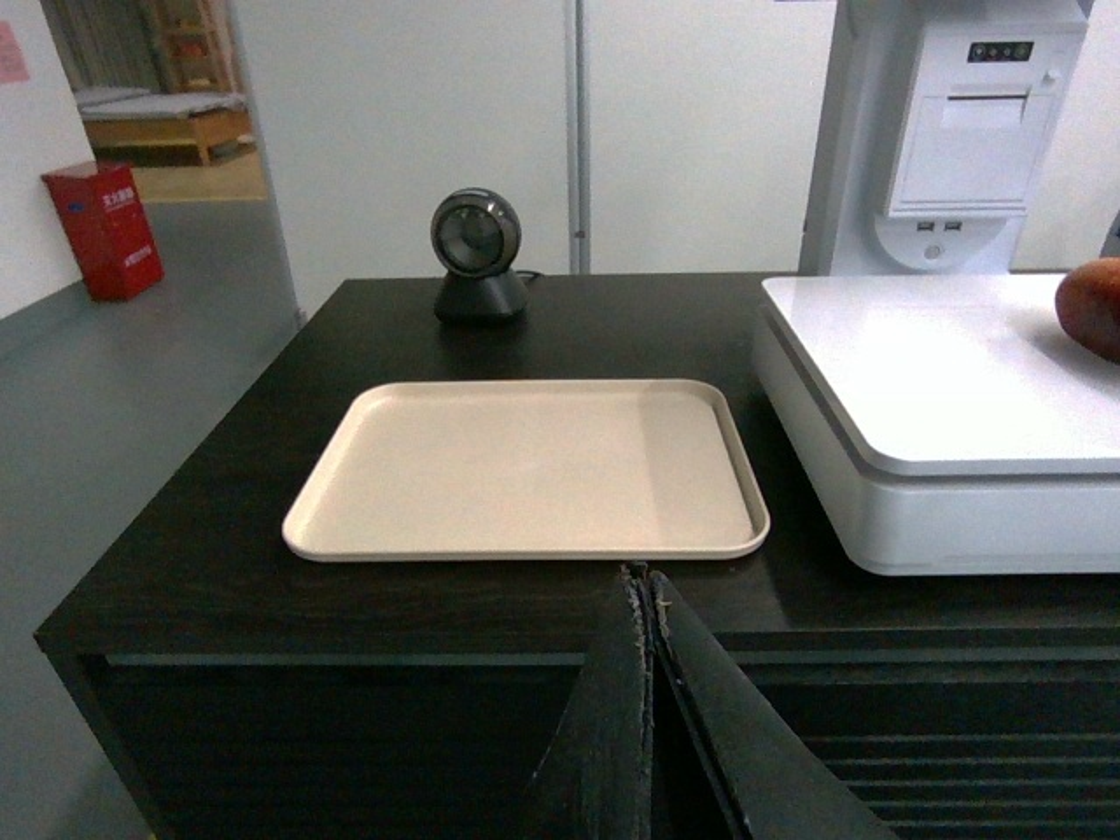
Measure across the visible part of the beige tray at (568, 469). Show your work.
Actual size: about 30.4 cm
Edge pixels: (313, 471), (749, 468)
Apparent size = sqrt((749 - 313)^2 + (471 - 468)^2) = 436 px
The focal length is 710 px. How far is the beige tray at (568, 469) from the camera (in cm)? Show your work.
Distance = focal length * actual size / apparent size = 710 * 30.4 / 436 = 49.5 cm
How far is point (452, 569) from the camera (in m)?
0.42
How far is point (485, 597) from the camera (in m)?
0.40
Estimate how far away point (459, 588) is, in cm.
40.9
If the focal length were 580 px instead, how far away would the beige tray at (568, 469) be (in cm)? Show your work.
Distance = focal length * actual size / apparent size = 580 * 30.4 / 436 = 40.4 cm
